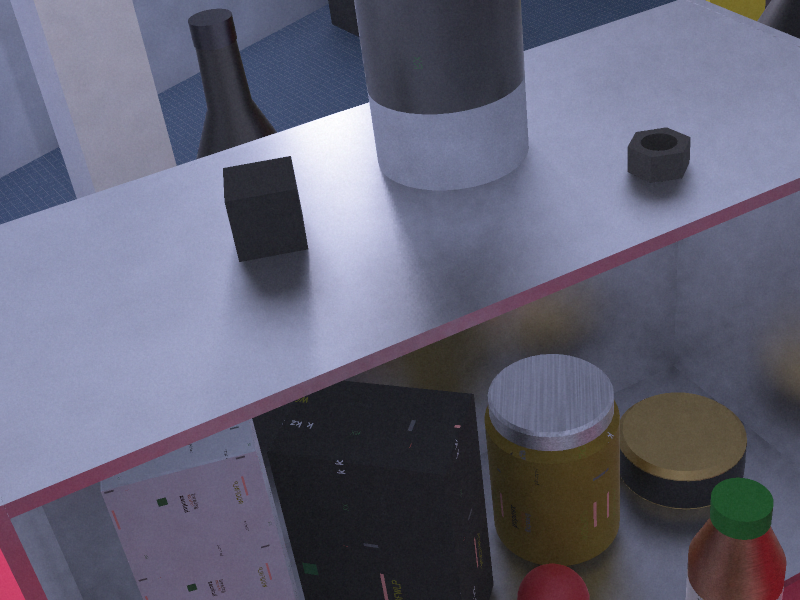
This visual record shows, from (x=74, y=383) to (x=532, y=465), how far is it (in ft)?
0.989

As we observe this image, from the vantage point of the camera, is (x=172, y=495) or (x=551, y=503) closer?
(x=172, y=495)

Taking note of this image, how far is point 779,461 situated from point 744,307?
0.362 feet

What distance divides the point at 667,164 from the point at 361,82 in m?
3.084

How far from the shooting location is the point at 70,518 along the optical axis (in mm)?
646

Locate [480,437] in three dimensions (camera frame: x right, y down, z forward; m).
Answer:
(0.057, 0.098, 0.778)

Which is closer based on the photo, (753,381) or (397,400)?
(397,400)

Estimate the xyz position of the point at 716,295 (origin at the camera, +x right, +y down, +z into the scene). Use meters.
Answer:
(0.219, -0.003, 0.755)

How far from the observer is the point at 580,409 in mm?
643

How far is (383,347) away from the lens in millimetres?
427

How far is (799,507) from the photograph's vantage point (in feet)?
2.338

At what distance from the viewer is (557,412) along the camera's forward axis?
64.3 cm

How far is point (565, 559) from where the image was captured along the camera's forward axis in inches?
26.98

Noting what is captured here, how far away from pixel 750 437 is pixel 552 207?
354 mm

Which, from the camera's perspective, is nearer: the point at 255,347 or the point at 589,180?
the point at 255,347

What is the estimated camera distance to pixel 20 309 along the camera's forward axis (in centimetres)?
47.9

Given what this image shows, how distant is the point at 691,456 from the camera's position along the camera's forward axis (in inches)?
28.05
